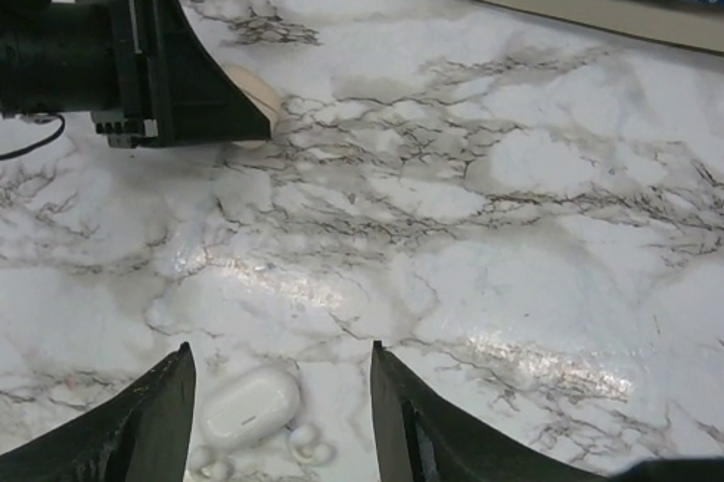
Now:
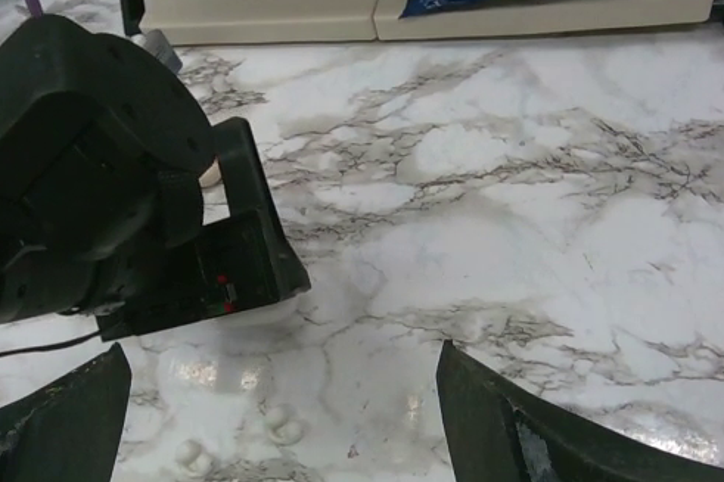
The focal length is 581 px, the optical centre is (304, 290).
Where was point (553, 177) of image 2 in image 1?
[638, 220]
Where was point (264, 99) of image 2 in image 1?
[316, 40]
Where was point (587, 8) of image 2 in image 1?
out of view
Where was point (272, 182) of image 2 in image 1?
[317, 152]
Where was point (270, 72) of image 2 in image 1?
[327, 5]
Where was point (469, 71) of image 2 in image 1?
[567, 65]
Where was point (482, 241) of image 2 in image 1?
[550, 278]
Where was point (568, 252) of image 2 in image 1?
[638, 311]
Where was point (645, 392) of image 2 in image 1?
hidden
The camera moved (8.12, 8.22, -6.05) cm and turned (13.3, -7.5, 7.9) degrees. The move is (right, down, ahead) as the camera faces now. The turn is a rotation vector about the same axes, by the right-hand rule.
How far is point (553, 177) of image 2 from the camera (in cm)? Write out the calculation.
Match in image 1: (638, 220)
Lens distortion: small
Without the rotation = (638, 220) rotated by (-13.3, 7.5, -7.9) degrees = (739, 301)
Disparity in x = 739 - 553 = 186 px
Pixels from centre = 739 - 304 = 435 px
Depth = (focal length · move right - pixels from centre · move ahead) / disparity = (581 · 8.12 - 435 · (-6.05)) / 186 = (4717.72 - (-2631.75)) / 186 = 7349.47 / 186 = 39.5 cm
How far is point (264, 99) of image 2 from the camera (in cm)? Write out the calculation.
Match in image 1: (316, 40)
Lens distortion: small
Without the rotation = (316, 40) rotated by (-13.3, 7.5, -7.9) degrees = (366, 182)
Disparity in x = 366 - 264 = 102 px
Pixels from centre = 366 - 304 = 62 px
Depth = (focal length · move right - pixels from centre · move ahead) / disparity = (581 · 8.12 - 62 · (-6.05)) / 102 = (4717.72 - (-375.1)) / 102 = 5092.82 / 102 = 49.9 cm
